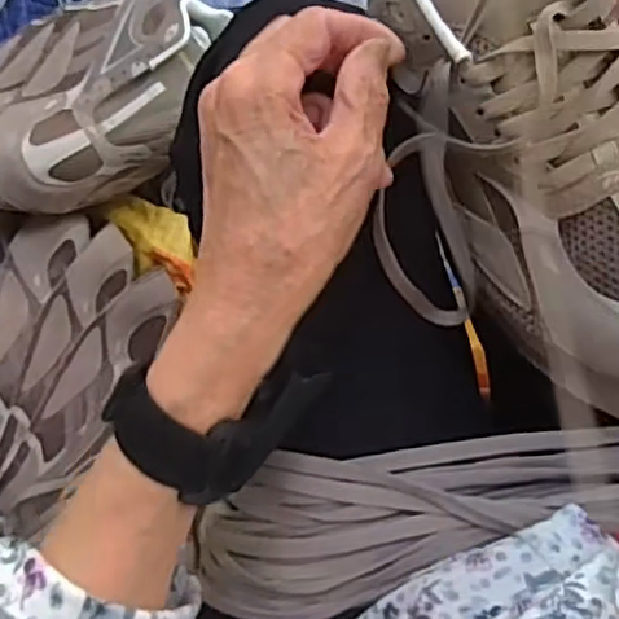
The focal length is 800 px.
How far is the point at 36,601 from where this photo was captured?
29.3 cm

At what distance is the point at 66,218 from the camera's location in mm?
781

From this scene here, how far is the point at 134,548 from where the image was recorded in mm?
296

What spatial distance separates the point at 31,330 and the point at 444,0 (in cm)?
53.3

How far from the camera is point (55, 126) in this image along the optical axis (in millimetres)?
695

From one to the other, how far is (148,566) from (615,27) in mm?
278

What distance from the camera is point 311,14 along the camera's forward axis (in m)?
0.299

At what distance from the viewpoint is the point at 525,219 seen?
340 millimetres

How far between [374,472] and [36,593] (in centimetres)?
14.7

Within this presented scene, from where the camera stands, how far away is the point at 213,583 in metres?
0.411

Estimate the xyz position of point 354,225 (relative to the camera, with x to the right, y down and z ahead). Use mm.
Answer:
(17, -32, 291)

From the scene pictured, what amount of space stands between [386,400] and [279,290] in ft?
0.460

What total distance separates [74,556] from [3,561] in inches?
1.21

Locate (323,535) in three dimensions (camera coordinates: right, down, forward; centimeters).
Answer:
(0.7, 9.7, 37.5)

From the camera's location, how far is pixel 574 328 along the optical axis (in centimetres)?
33.8

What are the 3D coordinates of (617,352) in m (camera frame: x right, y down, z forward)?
(0.126, 0.016, 0.329)

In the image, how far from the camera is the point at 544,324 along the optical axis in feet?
1.164
